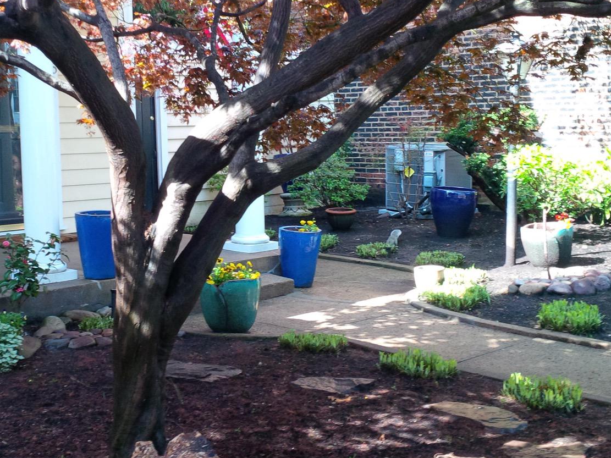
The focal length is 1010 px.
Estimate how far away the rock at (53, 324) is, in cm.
613.2
